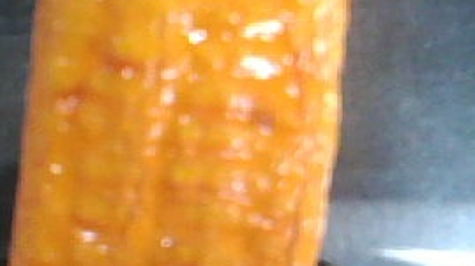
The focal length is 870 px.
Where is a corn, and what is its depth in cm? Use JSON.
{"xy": [180, 152], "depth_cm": 8.8}
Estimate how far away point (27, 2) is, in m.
0.131
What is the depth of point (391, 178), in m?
0.128
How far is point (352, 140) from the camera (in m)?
0.128
